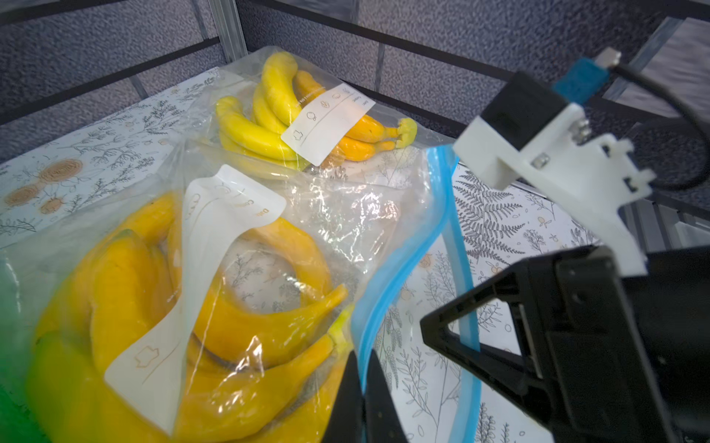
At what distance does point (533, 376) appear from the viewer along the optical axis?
112 mm

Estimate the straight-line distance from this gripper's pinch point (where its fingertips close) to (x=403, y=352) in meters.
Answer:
0.135

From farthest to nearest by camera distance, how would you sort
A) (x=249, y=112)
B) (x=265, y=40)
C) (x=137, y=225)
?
1. (x=265, y=40)
2. (x=249, y=112)
3. (x=137, y=225)

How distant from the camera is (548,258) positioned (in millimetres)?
100

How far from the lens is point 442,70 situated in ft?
1.224

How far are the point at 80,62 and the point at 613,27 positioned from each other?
0.665 m

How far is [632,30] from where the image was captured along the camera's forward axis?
261mm

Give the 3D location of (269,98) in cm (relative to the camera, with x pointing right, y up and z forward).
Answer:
(-10.4, 13.3, 29.2)

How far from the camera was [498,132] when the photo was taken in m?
0.124

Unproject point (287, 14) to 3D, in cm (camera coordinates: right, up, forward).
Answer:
(-12.5, 33.5, 43.6)

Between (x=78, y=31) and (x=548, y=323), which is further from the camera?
(x=78, y=31)

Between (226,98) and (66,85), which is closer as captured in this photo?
(226,98)

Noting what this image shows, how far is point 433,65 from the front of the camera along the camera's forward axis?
0.375 metres

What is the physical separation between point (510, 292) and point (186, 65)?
60.7 centimetres

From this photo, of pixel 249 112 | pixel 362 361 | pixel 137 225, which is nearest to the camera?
pixel 362 361

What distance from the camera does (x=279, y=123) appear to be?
29.1 centimetres

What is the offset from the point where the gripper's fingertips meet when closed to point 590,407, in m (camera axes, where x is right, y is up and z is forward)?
(0.077, -0.008, -0.013)

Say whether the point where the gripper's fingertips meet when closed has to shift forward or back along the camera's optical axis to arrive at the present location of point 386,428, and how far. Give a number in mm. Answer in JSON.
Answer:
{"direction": "back", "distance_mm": 35}

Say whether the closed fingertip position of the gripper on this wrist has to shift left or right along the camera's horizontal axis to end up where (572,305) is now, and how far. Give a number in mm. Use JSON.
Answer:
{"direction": "right", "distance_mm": 72}

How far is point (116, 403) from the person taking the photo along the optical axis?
13.7 centimetres

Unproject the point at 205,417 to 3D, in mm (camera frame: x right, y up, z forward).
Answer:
(-85, -103, 139)

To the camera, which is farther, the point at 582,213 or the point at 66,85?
the point at 66,85

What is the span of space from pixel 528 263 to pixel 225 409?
0.174 metres

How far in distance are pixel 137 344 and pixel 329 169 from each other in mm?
235

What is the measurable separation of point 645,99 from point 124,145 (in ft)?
2.117

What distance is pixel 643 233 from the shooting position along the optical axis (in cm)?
32.0

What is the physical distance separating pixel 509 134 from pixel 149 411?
0.232 meters
